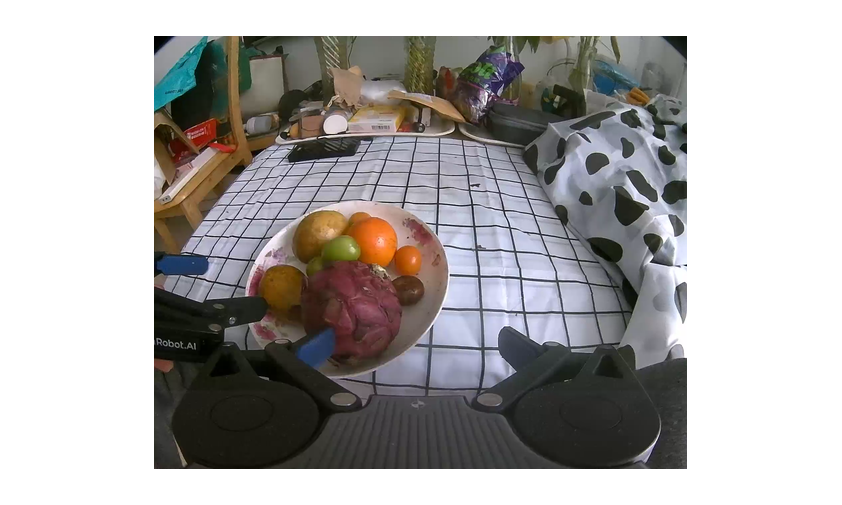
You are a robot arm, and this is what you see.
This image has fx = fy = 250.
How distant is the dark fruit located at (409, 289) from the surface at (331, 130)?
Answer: 44.1 cm
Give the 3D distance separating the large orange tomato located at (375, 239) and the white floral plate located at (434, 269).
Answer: 6.2 cm
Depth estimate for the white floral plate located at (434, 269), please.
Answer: 24.1 cm
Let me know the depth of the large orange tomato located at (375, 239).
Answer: 22.6 cm
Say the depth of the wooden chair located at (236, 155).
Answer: 69.1 cm
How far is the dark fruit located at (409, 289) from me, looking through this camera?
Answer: 21.7 cm
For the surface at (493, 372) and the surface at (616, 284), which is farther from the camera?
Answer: the surface at (616, 284)
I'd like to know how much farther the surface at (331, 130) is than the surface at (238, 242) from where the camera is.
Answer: 16.9 cm
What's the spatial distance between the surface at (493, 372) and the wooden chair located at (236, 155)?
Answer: 103.7 cm
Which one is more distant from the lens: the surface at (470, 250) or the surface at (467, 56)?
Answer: the surface at (467, 56)
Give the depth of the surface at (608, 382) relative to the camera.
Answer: 5.2 cm
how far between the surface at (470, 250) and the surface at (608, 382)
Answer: 23.9 cm
